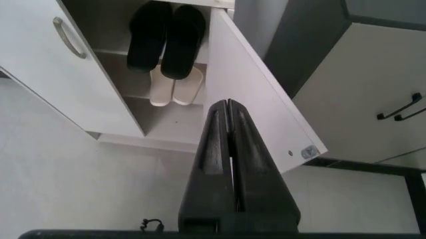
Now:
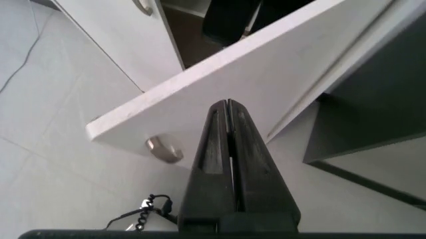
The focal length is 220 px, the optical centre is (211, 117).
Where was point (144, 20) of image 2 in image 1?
[81, 63]
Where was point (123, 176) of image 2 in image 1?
[81, 222]
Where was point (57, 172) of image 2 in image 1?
out of view
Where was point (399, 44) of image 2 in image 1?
[273, 53]
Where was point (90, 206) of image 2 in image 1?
out of view
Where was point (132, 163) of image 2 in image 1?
[89, 205]
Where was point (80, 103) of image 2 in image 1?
[20, 160]
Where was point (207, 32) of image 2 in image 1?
[132, 64]
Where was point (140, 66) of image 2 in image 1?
[82, 104]
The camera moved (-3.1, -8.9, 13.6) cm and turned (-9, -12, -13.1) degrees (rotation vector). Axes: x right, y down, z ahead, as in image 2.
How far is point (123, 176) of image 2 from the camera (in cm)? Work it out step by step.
Same point in image 1: (81, 222)
Lens distortion: small
Without the rotation = (81, 222) rotated by (9, 12, 13.1) degrees = (128, 152)
Parallax in y = 152 − 176 = -24 px
Pixels from centre = 152 − 117 = 35 px
Depth = (focal length × move down − pixels from centre × move ahead) / parallax = (220 × (-8.9) − 35 × 13.6) / (-24) = (-1958 − 476) / (-24) = -2434 / (-24) = 101.4 cm
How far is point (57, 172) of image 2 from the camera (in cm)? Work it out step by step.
Same point in image 1: out of view, so can't triangulate
Estimated depth ≈ 106.3 cm
